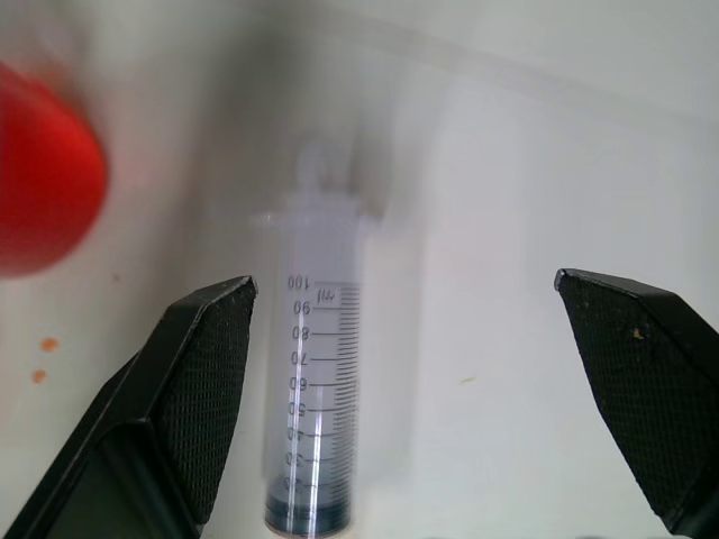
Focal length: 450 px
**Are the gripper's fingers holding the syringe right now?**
No, they aren't touching it.

**If I'm looking through this camera, how far away is the syringe seen at (314, 394)? I need it in millimetres.**
184

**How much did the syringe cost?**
I can't tell the syringe's price from the photo.

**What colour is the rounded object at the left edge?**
The rounded object at the left edge is red.

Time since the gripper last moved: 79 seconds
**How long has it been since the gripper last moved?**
It has been 79 seconds since the gripper last moved.

